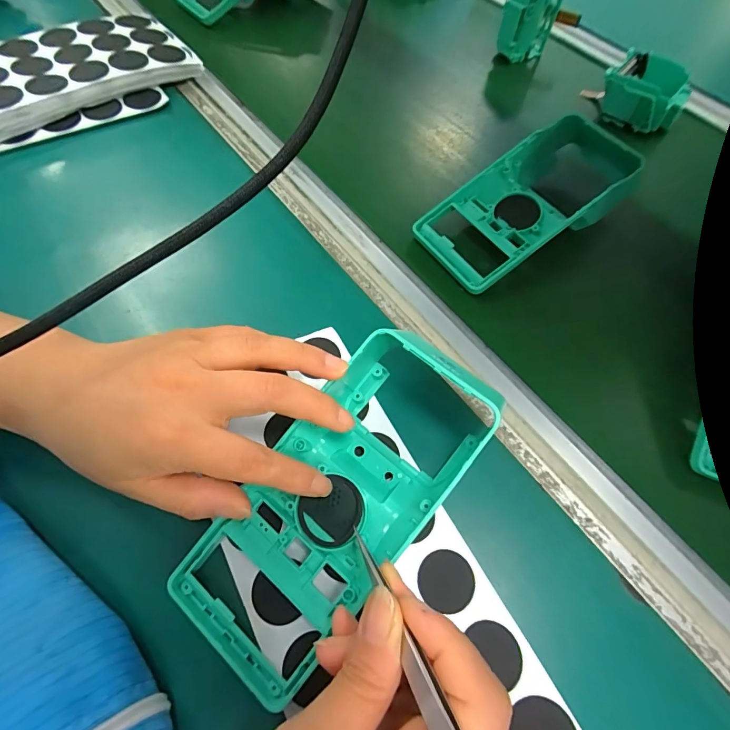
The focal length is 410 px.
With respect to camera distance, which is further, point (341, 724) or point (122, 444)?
point (122, 444)

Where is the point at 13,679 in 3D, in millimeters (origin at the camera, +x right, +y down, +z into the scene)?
(-132, 118, 155)

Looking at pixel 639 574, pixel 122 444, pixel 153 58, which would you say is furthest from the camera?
pixel 153 58

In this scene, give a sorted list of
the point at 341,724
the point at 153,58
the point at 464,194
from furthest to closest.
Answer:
the point at 153,58 → the point at 464,194 → the point at 341,724

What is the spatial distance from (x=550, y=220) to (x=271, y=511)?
29.0 centimetres

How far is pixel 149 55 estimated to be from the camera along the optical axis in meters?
0.405

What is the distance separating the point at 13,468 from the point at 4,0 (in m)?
0.605

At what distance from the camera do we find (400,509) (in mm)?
213

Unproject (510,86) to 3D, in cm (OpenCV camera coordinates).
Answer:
(18.0, -34.5, 51.0)

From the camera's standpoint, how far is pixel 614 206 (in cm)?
34.3

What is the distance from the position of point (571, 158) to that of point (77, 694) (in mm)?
482

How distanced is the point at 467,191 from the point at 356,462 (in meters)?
0.236

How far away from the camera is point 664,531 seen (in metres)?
0.238

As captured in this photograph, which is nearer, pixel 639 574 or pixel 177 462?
pixel 177 462

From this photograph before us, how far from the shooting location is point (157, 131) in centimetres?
39.0

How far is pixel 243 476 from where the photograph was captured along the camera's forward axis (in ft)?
0.612

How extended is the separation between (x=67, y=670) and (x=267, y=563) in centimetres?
8.3

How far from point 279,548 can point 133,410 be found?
0.095m

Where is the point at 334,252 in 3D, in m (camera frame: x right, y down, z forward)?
(-0.024, -0.089, 0.325)

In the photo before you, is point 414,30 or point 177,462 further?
point 414,30

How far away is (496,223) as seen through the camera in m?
0.328

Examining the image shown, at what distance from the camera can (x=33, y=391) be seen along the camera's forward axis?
0.613 ft

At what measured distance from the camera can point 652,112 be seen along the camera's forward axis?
0.403 metres
